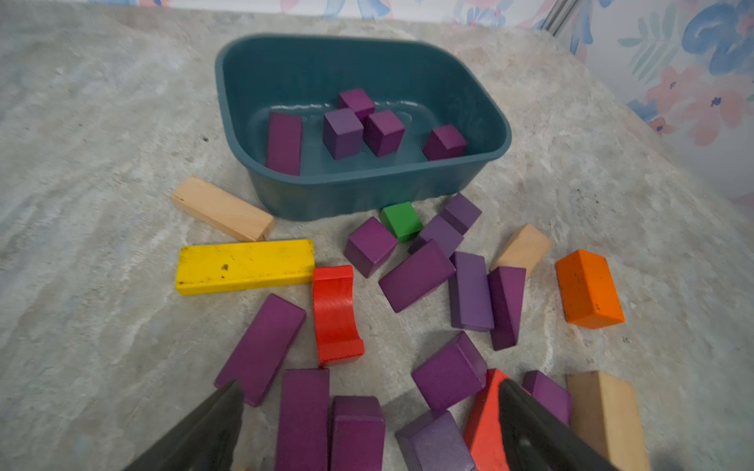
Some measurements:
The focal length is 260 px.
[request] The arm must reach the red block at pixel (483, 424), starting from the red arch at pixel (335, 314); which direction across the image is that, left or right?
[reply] Right.
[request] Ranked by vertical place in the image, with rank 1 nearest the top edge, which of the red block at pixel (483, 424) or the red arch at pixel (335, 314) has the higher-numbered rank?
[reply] The red block.
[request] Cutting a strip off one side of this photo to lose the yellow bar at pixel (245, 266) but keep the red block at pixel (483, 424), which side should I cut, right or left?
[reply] Left.
